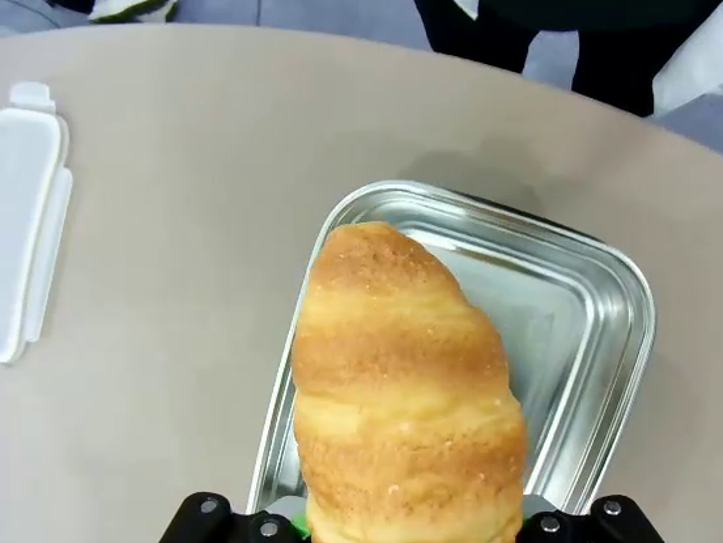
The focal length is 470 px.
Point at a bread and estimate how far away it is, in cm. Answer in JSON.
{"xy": [411, 428], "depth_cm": 8.4}
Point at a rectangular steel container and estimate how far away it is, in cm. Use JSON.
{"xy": [568, 302], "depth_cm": 20.6}
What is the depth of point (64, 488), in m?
0.27
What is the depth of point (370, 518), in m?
0.08
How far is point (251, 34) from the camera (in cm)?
21.9
